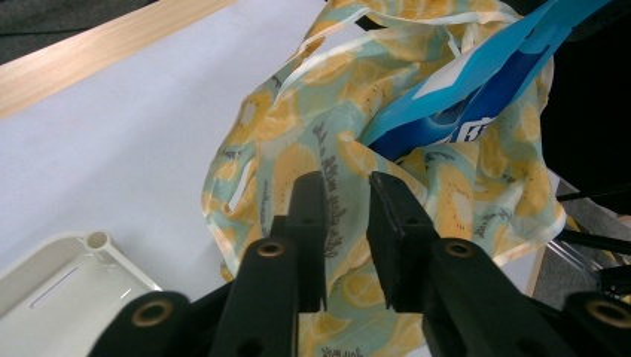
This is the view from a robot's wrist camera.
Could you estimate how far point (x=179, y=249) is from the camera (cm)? Looks like 27.7 cm.
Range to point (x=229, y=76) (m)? About 0.372 m from the camera.
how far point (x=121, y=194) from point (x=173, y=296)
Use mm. Best guess: 266 mm.
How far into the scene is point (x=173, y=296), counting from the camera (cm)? The depth is 6.1 cm.
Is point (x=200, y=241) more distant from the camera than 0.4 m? Nope
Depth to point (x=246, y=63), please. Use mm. Maybe 388 mm.
